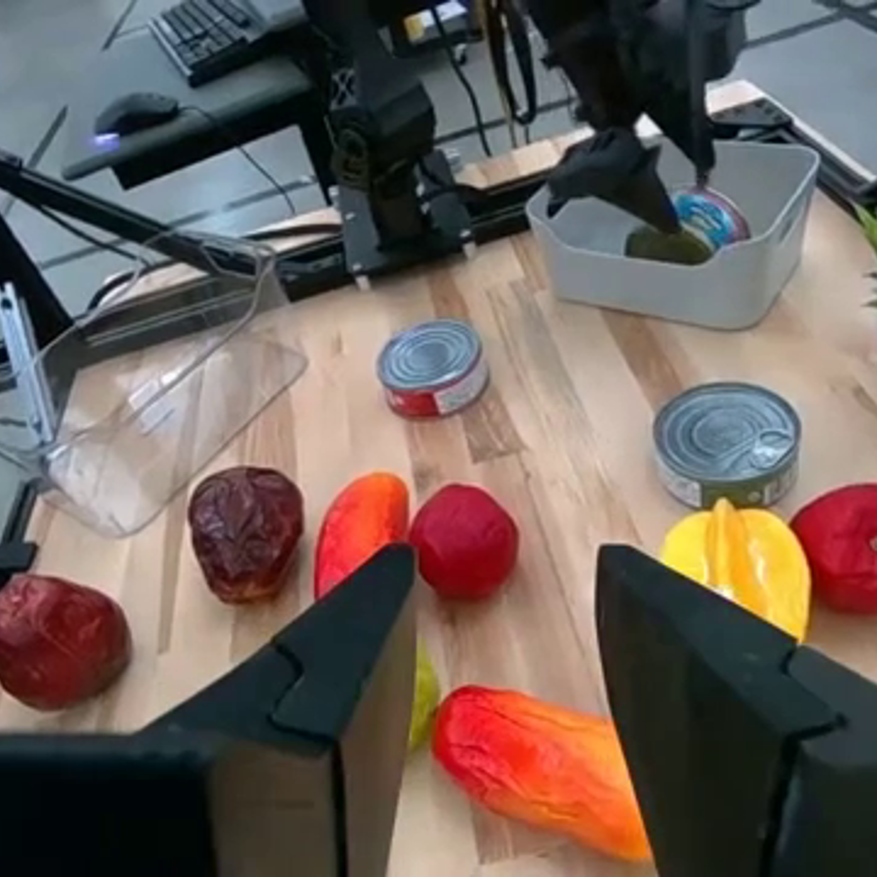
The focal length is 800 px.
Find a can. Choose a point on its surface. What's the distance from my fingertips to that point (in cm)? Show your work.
Where the fingertips would meet: pixel (509, 577), depth ≈ 10.9 cm
Can: pixel (727, 427), depth ≈ 48.9 cm
Ahead = object depth − fingertip depth = 48.9 − 10.9 = 38.0 cm
Right of the fingertips ≈ 17.1 cm
Down from the fingertips ≈ -2.8 cm
Straight-line distance = √(ahead² + right² + down²) = √(38.0² + 17.1² + (-2.8)²) = 41.8 cm
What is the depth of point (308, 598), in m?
0.514
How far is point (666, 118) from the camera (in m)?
0.549
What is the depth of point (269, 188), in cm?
284.9
